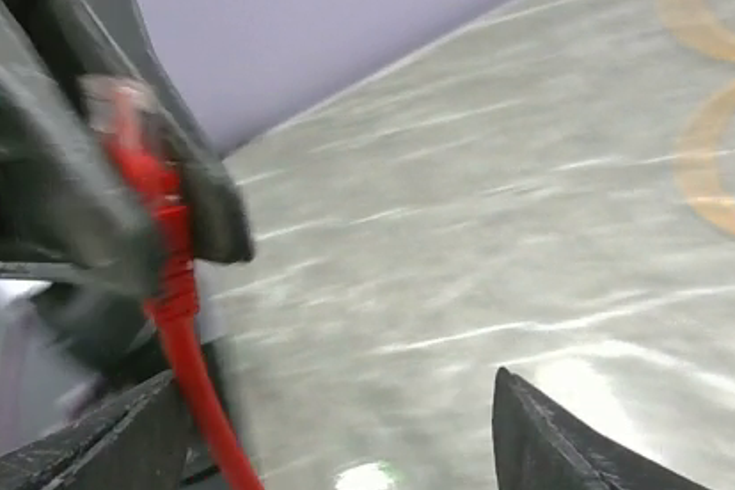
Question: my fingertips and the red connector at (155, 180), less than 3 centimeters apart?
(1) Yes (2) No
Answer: 2

